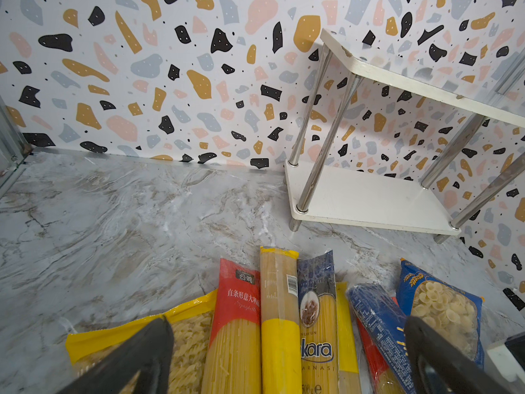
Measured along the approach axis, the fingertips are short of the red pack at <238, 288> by 0.205 meters.
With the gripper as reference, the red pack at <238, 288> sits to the left.
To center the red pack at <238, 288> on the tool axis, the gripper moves 0.088 meters to the left and 0.180 meters down.
